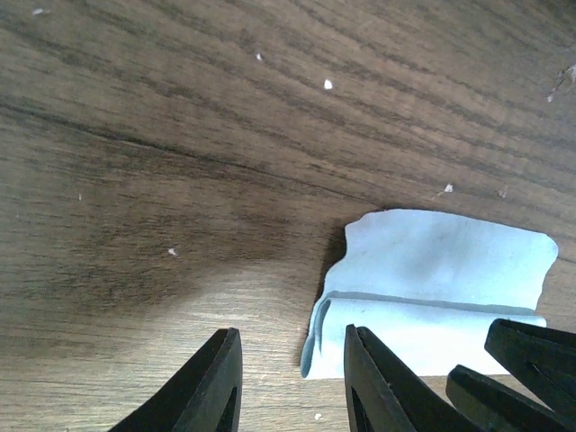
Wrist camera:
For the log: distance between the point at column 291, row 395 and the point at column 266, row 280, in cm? 5.1 cm
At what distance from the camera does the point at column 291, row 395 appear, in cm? 13.7 cm
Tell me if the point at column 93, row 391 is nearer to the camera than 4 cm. no
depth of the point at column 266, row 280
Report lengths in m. 0.122 m
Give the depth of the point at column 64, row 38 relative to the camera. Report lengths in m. 0.085 m
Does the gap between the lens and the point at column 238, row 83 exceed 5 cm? yes
